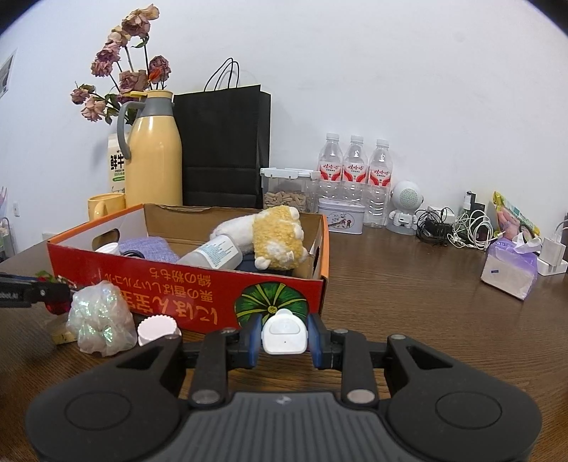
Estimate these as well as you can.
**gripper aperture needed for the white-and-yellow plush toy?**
about 5.4 cm

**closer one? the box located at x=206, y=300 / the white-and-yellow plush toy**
the box

